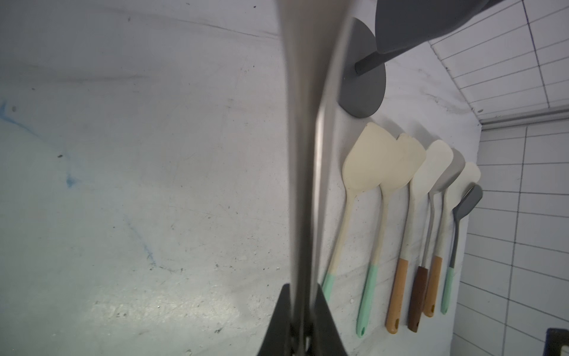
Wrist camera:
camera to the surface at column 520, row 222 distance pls 53.5 centimetres.
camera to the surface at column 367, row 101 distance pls 32.0 centimetres.
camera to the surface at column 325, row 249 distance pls 29.1 centimetres.
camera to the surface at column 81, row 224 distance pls 15.2 centimetres.
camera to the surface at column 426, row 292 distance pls 44.9 centimetres.
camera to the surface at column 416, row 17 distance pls 17.9 centimetres.
